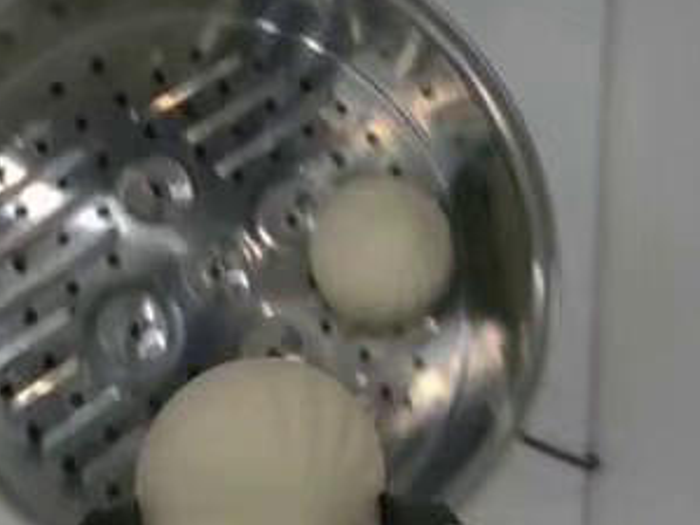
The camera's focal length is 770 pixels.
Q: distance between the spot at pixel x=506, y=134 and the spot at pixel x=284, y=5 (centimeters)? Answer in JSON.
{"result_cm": 13.2}

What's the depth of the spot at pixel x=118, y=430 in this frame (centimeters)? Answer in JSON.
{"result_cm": 35.5}

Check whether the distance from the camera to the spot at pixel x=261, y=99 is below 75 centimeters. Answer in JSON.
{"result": true}

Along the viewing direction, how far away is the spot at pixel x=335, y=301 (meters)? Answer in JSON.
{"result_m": 0.387}

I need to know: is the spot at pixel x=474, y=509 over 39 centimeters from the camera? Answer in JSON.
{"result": true}

